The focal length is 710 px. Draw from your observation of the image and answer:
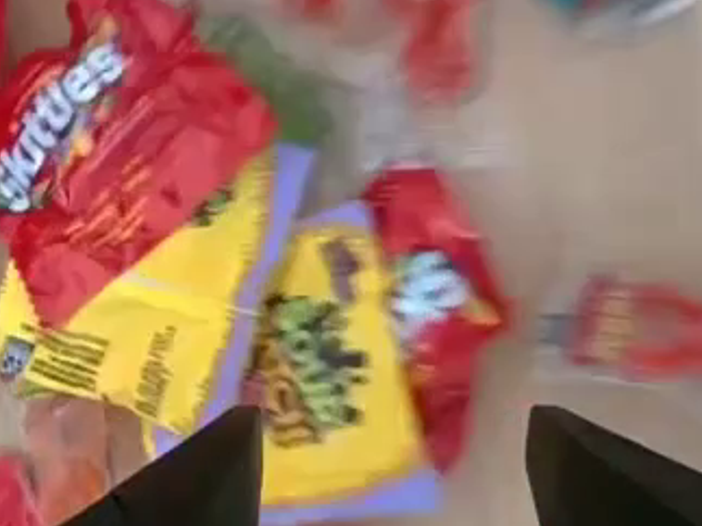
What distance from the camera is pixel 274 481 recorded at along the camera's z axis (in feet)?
0.604

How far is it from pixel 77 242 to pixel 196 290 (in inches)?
1.44

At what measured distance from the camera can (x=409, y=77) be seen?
189 millimetres

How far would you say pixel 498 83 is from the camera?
19.0cm

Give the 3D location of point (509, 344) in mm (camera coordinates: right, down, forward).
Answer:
(43, 22, 190)

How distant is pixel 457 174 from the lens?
190 mm

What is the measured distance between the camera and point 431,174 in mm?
186

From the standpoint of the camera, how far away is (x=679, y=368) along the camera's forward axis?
0.582 ft

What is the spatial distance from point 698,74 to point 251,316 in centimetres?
13.1

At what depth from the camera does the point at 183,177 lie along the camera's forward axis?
0.182 meters

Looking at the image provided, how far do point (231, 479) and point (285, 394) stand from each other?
102 mm

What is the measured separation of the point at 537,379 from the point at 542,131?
0.066m

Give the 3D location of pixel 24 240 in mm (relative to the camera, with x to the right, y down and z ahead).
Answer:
(-92, -6, 196)

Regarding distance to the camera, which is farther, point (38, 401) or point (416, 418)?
point (38, 401)

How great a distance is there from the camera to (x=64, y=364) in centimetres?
19.0

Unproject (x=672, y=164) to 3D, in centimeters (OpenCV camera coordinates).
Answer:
(8.3, -2.5, 18.6)

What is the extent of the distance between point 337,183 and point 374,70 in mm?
31

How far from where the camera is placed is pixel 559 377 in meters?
0.188

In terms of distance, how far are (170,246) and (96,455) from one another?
6.7cm

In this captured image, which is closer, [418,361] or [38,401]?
[418,361]
